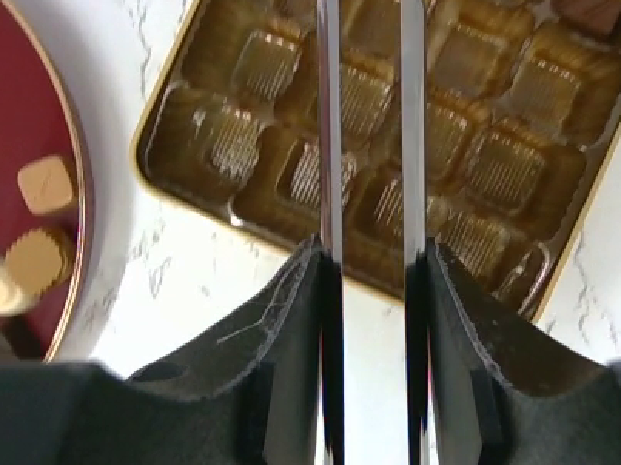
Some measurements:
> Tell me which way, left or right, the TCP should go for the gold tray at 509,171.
right
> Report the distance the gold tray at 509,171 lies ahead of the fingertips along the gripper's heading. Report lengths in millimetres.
~107 millimetres
